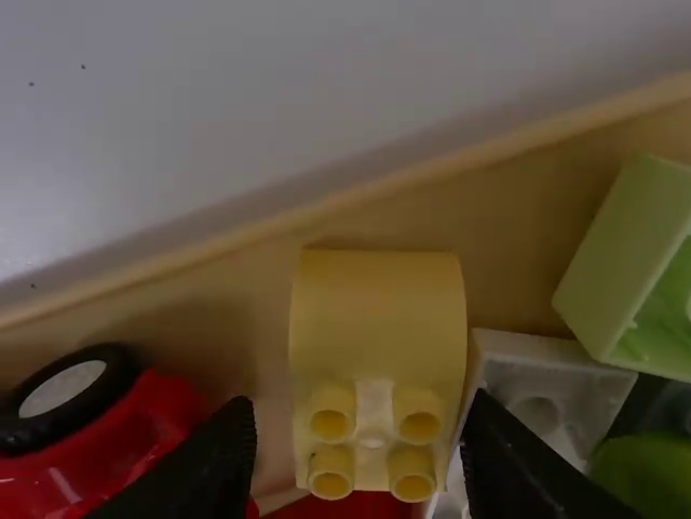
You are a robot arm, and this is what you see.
Query: Relative to the hand, does the light green brick located at (625, 260) fall on the left or right?
Result: right
Query: Relative to the hand, does the white brick located at (539, 394) fall on the left or right?
Result: right
Query: how much do we shift the wrist sideways to center the fingers on the yellow curved brick located at (377, 314)
In centimeters, please.
Result: 0.4 to the right
Query: What vertical jog, in the gripper's own frame, puts the fingertips in line with the white brick located at (539, 394)? In centimeters, please.
Result: 0.8 up
